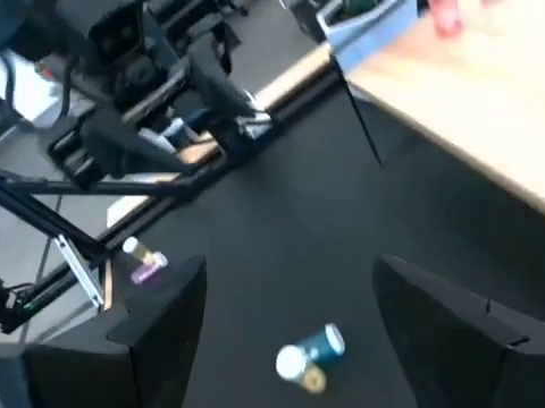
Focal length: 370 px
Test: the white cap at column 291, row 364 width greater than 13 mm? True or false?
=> True
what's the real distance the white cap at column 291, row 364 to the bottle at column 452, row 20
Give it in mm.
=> 365 mm
